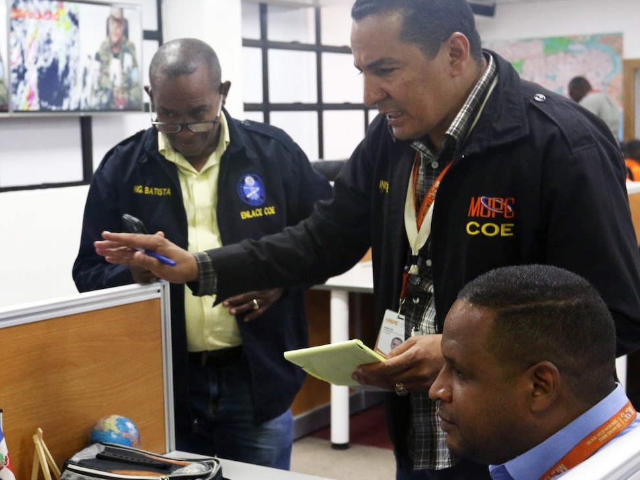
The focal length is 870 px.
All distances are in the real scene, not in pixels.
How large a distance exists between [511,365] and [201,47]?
4.32 feet

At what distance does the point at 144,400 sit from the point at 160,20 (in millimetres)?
5269

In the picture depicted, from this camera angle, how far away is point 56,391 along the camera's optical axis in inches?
68.0

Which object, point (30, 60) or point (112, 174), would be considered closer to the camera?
point (112, 174)

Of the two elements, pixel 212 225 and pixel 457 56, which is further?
pixel 212 225

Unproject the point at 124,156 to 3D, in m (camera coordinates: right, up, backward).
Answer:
(-0.50, 0.21, -2.20)

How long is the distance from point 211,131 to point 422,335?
0.81 meters

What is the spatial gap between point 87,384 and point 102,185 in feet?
1.93

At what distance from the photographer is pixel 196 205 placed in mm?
2139

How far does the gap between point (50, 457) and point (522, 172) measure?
1034mm

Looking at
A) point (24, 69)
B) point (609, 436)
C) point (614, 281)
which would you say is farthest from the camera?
point (24, 69)

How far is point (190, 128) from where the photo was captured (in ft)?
6.87

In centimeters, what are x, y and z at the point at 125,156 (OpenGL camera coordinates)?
(-49, 21, -220)

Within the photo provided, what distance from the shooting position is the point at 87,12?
5824 millimetres

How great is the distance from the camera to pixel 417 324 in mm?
1737

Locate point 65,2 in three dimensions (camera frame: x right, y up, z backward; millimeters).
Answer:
(-1665, 1557, -5674)

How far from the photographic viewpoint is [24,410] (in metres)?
1.66

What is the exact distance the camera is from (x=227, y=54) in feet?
22.3

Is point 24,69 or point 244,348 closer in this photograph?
point 244,348

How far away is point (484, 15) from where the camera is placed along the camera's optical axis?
37.9ft

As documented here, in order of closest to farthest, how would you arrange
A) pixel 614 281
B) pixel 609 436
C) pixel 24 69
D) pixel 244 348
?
pixel 609 436 < pixel 614 281 < pixel 244 348 < pixel 24 69

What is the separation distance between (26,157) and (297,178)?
3.91 m

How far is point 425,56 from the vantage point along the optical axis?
5.30 ft
